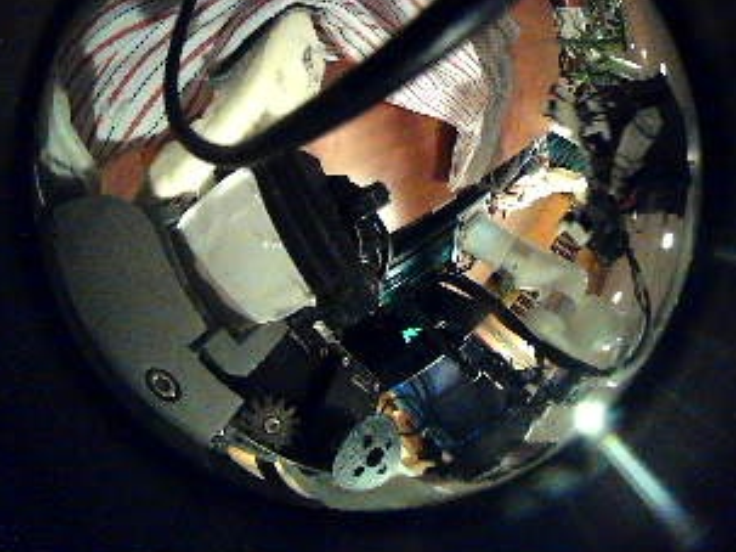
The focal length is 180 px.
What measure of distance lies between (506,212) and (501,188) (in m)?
0.223

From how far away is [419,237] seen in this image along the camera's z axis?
359 millimetres

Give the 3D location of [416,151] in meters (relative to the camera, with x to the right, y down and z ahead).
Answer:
(0.051, -0.116, 0.149)

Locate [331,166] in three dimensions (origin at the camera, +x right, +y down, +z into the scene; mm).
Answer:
(-30, -83, 125)

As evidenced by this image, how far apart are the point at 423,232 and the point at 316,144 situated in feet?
0.971

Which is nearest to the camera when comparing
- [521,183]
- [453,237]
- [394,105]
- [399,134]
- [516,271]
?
[394,105]

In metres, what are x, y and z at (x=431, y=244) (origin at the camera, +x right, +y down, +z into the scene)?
(0.132, -0.059, 0.383)

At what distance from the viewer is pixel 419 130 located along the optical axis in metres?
0.131

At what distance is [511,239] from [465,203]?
0.438 ft

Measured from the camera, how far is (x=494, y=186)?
647 mm

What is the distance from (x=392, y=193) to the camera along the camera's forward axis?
0.569ft

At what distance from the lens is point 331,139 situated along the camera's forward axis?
4.27 inches

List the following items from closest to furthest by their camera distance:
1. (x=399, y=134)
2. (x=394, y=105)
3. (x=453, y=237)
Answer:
(x=394, y=105) → (x=399, y=134) → (x=453, y=237)

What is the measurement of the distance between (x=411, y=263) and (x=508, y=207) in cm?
79.8

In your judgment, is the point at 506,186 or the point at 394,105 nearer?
the point at 394,105

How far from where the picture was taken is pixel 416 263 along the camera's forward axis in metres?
0.407

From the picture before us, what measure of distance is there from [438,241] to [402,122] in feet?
0.997

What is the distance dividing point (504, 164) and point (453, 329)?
73.8cm

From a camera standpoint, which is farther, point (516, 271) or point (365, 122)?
point (516, 271)

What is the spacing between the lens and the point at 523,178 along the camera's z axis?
2.078 ft

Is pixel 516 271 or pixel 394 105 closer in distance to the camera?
pixel 394 105

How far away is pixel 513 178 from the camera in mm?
655

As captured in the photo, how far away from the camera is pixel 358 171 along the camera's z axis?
13.9 centimetres
